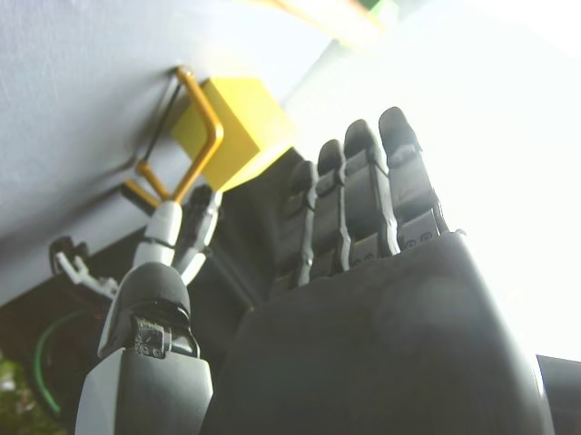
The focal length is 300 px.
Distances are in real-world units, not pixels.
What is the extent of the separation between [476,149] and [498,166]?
0.172 ft

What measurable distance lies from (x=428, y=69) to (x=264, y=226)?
62.0 cm

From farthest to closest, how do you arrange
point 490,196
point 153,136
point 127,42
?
point 490,196
point 153,136
point 127,42

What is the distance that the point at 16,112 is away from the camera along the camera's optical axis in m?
0.21

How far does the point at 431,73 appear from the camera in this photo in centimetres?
50.3

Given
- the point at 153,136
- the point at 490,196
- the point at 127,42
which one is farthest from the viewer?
the point at 490,196

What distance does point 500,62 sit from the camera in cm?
45.1

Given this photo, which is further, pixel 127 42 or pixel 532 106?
pixel 532 106

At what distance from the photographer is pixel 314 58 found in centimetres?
53.2

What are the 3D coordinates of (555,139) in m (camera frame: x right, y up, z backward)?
(0.402, 0.152, -0.485)

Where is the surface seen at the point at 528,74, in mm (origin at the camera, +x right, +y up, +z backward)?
(329, 238, -445)

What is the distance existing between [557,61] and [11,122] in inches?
25.07

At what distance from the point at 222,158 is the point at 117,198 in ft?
0.76

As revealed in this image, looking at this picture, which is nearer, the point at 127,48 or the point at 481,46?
the point at 127,48

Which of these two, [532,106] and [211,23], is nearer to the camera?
[211,23]

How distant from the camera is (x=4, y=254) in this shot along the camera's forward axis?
394mm

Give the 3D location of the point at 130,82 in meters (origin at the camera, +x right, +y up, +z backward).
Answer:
(-0.165, 0.137, -0.271)

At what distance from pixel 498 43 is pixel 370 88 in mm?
208

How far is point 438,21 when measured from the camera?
45.1 centimetres

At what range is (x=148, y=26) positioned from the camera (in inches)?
9.03

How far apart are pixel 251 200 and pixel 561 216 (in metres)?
0.77

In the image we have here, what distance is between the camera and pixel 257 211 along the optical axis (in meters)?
0.95

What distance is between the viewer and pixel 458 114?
0.53 metres
